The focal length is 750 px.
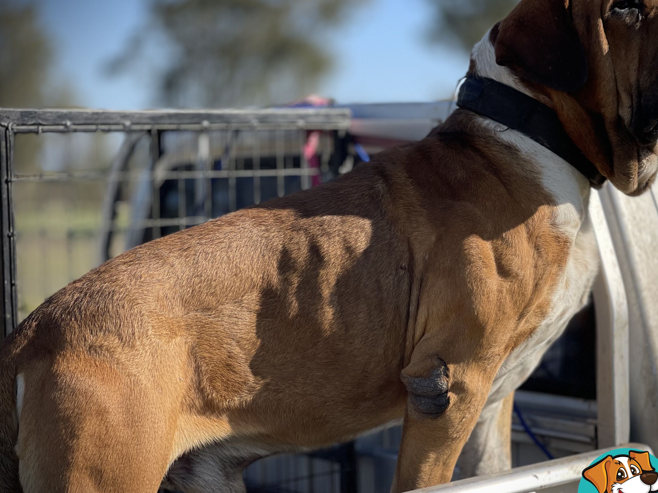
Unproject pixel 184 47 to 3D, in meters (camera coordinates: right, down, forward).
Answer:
(-8.13, -11.22, 42.92)

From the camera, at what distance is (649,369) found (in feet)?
7.98

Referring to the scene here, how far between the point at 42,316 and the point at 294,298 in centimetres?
68

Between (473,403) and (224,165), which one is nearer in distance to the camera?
(473,403)

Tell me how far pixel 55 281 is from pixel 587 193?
11017mm

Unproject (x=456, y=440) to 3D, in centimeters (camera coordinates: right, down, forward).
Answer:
(38, 58, 223)

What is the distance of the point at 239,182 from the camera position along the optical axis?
13.5 feet

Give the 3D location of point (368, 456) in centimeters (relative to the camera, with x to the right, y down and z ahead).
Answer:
(17, 90, 321)

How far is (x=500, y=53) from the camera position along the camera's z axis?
7.62 feet

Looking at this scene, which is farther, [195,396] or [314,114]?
[314,114]

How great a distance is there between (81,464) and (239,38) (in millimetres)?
43689

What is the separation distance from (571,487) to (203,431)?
109 centimetres

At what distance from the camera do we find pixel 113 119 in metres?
2.76

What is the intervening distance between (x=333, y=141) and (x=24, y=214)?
4.94 m

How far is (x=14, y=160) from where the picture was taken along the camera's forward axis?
8.60 ft

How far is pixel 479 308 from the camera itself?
2110mm

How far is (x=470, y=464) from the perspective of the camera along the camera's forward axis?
275 cm

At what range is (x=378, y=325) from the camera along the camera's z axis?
2222mm

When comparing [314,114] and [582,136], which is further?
[314,114]

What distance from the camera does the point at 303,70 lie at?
4504cm

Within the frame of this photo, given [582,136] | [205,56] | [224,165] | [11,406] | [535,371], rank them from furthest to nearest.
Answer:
[205,56] → [224,165] → [535,371] → [582,136] → [11,406]

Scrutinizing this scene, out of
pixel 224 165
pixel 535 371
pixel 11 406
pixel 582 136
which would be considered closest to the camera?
pixel 11 406

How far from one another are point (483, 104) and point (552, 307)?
0.69 meters
